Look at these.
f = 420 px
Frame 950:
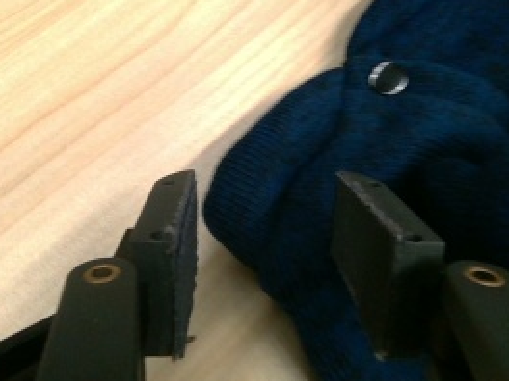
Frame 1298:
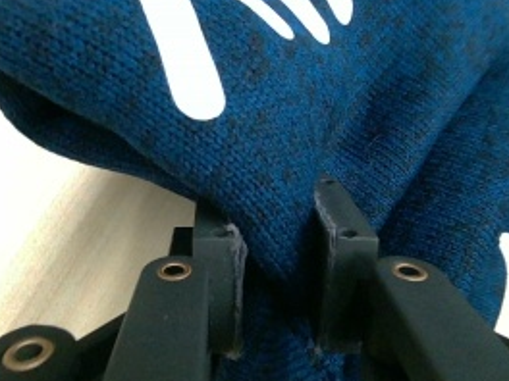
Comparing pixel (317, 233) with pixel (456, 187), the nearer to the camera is pixel (317, 233).
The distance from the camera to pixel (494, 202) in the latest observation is 4.6 inches.
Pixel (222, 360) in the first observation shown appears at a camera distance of 5.2 inches.
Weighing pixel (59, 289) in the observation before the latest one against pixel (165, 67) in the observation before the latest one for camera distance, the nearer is pixel (59, 289) in the observation before the latest one.
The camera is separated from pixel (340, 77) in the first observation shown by 5.8 inches.
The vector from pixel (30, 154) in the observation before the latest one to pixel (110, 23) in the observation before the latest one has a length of 2.5 inches.
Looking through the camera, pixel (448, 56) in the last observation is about 5.1 inches away.
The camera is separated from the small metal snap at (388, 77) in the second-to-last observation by 5.7 inches.
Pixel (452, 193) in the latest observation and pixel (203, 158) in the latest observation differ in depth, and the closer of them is pixel (203, 158) in the latest observation.
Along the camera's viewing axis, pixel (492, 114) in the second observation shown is 5.4 inches out.
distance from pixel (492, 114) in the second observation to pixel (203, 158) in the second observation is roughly 4.2 inches
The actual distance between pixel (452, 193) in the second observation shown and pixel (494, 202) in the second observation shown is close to 0.4 inches.
